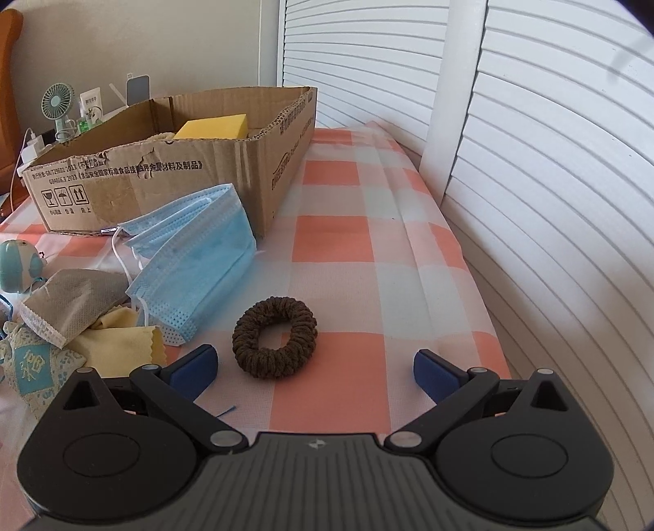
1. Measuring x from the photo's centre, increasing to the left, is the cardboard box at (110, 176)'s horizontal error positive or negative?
positive
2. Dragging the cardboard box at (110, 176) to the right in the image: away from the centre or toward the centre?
toward the centre
